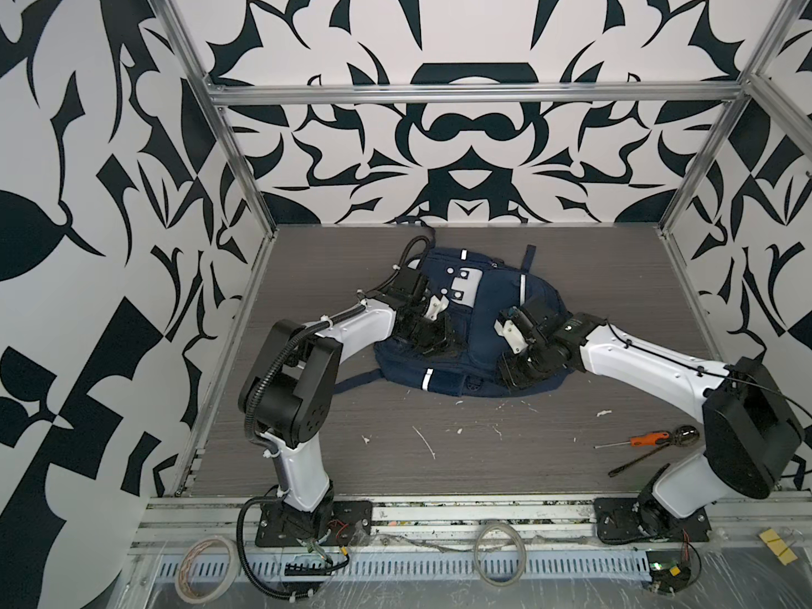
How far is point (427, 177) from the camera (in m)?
1.166
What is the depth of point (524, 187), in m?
1.196
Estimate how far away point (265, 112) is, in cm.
101.1
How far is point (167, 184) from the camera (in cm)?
84.0
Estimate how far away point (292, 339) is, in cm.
54.7
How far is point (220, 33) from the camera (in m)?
0.876
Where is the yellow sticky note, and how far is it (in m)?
(777, 546), 0.721 m
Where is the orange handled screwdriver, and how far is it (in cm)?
(640, 441), 83.6 cm
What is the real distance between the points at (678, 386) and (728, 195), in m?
0.739
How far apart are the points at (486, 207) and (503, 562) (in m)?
0.866
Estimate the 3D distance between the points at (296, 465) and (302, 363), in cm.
14.0
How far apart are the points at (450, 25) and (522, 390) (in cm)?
77.0
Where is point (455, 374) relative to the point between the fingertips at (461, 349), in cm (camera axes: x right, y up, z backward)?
-1.2, -5.0, 1.3
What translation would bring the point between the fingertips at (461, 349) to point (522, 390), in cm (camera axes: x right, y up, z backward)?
12.6, -7.7, 3.9
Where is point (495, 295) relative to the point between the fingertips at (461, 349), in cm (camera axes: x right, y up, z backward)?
8.2, 11.4, -6.6
